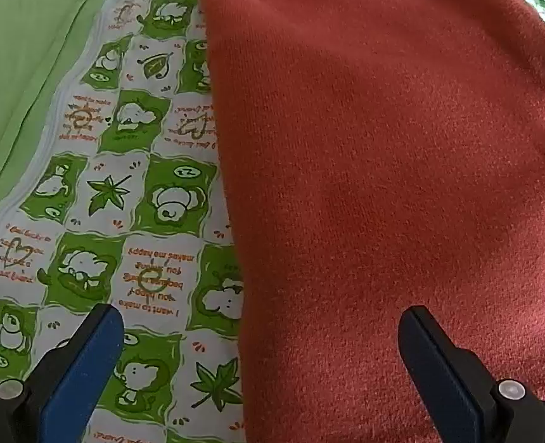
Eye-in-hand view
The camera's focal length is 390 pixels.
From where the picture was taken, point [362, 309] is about 15.0 centimeters away.
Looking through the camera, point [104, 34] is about 25.1 centimeters away.
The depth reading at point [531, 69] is 18.3 centimeters.
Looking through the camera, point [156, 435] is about 15.9 centimeters away.
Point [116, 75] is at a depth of 23.8 centimeters.
